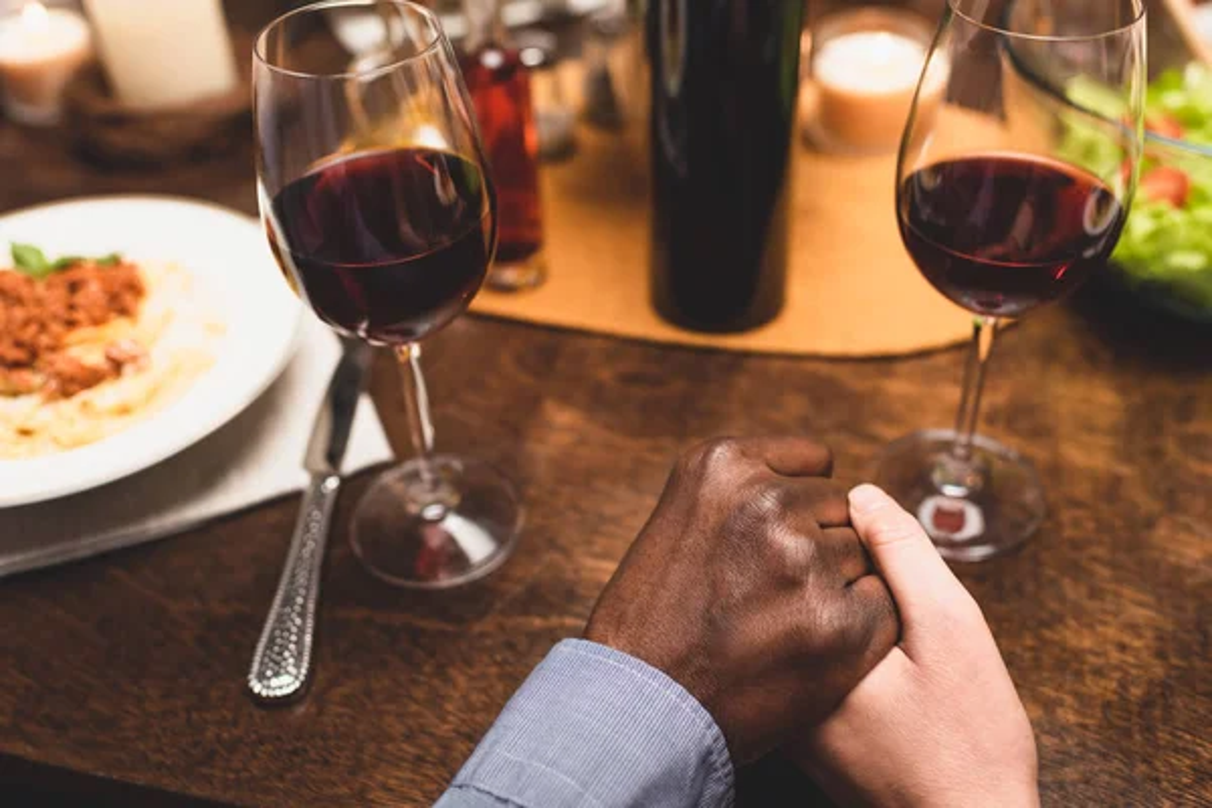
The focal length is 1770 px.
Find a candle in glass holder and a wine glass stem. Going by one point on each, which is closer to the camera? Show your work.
Candle in glass holder: pixel (869, 79), depth ≈ 90.1 cm
Wine glass stem: pixel (968, 415), depth ≈ 68.7 cm
Compare the depths: 68.7 < 90.1
Closer: wine glass stem
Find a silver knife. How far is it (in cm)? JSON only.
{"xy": [310, 544], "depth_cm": 67.1}
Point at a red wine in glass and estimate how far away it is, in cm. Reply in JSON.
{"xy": [386, 241], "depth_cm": 60.8}
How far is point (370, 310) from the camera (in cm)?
61.9
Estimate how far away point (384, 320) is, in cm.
62.5
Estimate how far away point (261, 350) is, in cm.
70.6
